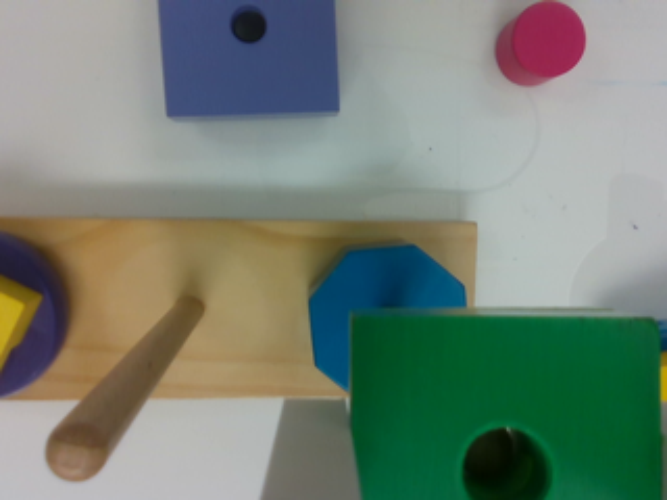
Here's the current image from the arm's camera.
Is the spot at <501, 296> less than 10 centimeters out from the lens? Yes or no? No
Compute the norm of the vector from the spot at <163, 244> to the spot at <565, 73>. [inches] 8.6 inches
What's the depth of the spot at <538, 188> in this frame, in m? 0.331 meters
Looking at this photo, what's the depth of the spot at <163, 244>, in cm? 30.6 centimeters
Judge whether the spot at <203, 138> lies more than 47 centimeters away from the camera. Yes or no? No
